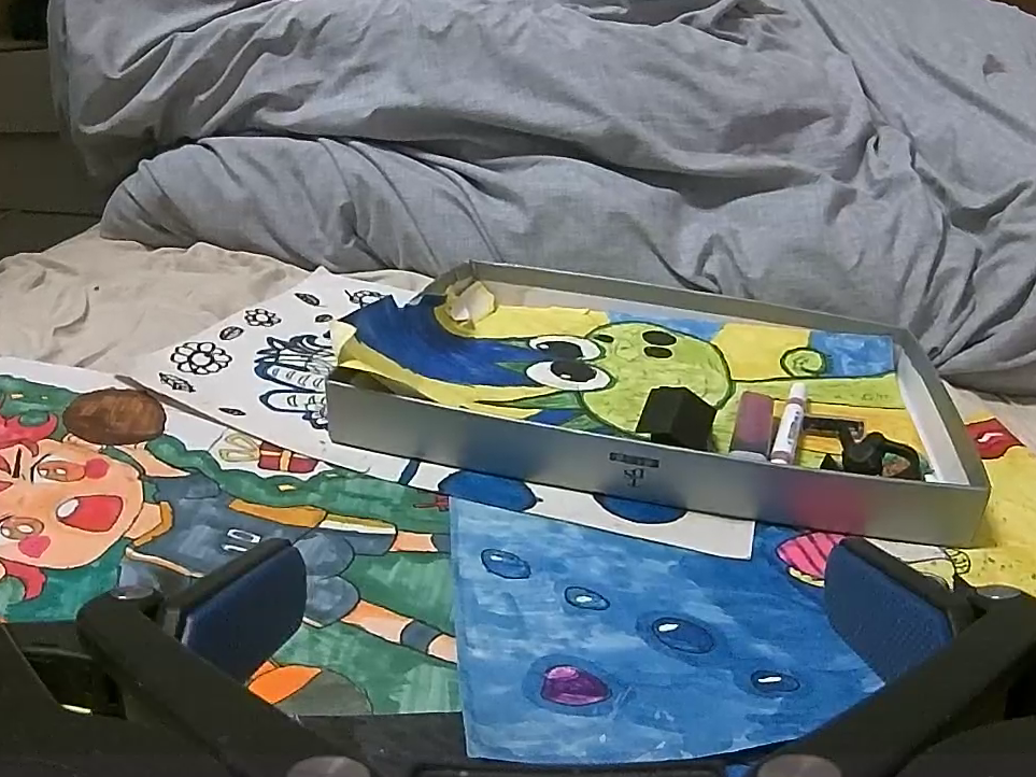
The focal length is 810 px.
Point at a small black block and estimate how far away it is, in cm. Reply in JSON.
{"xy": [676, 414], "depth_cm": 41.7}
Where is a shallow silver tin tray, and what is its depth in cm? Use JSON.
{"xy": [654, 471], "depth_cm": 38.8}
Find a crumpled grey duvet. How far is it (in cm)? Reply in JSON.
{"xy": [665, 127], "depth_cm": 65.9}
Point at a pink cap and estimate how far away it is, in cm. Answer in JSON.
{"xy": [754, 424], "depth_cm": 45.6}
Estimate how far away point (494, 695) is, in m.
0.262
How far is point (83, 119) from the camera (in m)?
0.729
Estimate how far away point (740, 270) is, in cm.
61.5
